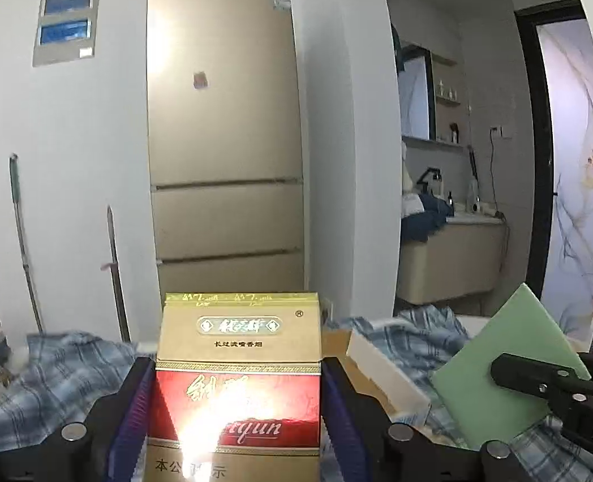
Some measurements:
* **distance from camera to the spot at pixel (511, 289):** 1.878 metres
* **the spot at pixel (371, 273) / the spot at pixel (283, 50) distance:** 0.959 metres
* **the spot at pixel (333, 102) depth from viewpoint:** 1.473 metres
* **measured depth of the spot at pixel (283, 50):** 1.110 metres
* **the spot at pixel (378, 469) to the spot at pixel (30, 430) straight line:** 0.327 metres
